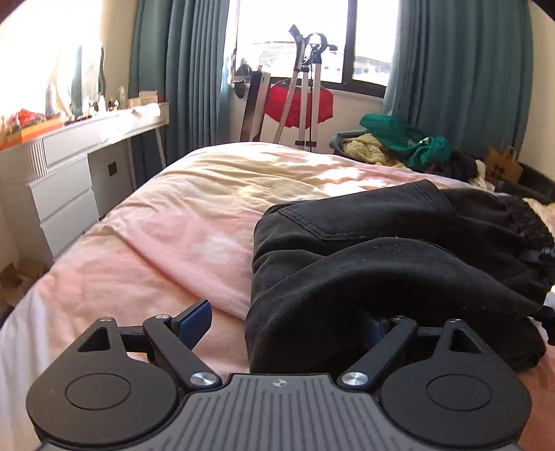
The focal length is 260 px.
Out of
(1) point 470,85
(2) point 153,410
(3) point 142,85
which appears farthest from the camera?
(3) point 142,85

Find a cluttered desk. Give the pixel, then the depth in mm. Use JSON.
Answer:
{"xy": [65, 180], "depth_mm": 803}

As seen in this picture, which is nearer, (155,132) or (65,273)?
(65,273)

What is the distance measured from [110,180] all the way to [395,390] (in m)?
2.036

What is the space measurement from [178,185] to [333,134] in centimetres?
144.6

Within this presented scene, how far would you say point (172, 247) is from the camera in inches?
11.85

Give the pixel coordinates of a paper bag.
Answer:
(503, 163)

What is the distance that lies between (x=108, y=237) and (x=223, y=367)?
264mm

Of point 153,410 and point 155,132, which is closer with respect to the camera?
point 153,410

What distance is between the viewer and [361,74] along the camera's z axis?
4.926 ft

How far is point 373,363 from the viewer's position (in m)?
0.069

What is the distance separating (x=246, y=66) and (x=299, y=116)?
80.9 centimetres

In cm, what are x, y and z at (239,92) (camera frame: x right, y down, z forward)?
(-28.1, -102.3, 154.4)

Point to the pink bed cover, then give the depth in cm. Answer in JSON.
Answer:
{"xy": [167, 243], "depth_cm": 30.9}

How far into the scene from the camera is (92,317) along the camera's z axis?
0.195 metres

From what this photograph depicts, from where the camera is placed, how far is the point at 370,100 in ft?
4.917

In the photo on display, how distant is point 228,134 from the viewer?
66.59 inches

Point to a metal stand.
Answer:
[306, 96]

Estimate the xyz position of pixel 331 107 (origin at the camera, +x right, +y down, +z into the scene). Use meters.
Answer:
(0.270, -0.730, 1.254)

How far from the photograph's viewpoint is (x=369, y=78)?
1504 mm

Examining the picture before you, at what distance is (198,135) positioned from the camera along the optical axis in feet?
5.366
